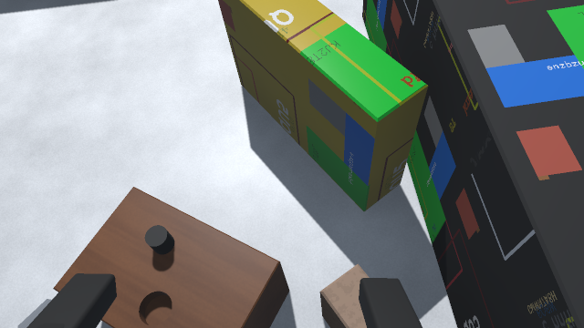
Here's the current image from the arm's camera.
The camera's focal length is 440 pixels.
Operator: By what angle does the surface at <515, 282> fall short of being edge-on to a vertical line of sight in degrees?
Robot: 0 degrees
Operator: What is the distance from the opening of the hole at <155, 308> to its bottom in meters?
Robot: 0.006m
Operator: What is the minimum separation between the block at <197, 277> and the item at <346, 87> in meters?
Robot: 0.052m
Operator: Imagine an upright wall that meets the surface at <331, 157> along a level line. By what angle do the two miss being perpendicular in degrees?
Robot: 90 degrees
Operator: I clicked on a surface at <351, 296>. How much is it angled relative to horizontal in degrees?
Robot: 0 degrees
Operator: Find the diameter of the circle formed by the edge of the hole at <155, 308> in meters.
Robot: 0.012m
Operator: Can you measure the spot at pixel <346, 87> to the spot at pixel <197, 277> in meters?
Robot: 0.088m
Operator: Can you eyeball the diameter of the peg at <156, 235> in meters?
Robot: 0.008m
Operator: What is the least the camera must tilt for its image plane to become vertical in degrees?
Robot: 59 degrees
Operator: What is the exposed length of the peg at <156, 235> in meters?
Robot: 0.009m
